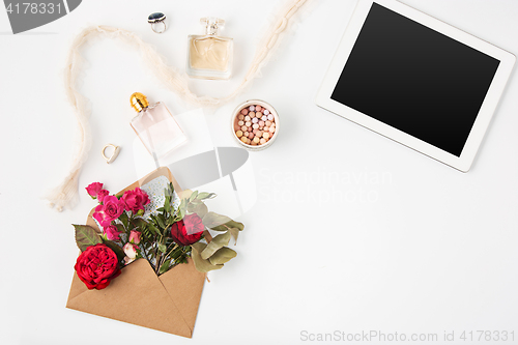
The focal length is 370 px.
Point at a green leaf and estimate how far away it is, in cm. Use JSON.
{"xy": [229, 226], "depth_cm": 53.5}
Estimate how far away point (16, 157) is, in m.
0.57
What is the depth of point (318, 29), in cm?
57.9
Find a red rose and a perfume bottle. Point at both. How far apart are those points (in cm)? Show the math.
Red rose: at (97, 266), depth ~ 48.8 cm
Perfume bottle: at (155, 126), depth ~ 55.6 cm
Gap across the image ~ 19.9 cm
Depth gap = 55.6 - 48.8 = 6.8 cm
Distance = sqrt(gap across the image**2 + depth gap**2) = sqrt(19.9**2 + 6.8**2) = 21.0 cm
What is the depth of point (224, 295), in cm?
56.0
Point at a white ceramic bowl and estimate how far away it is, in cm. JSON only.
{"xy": [247, 106], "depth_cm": 54.2}
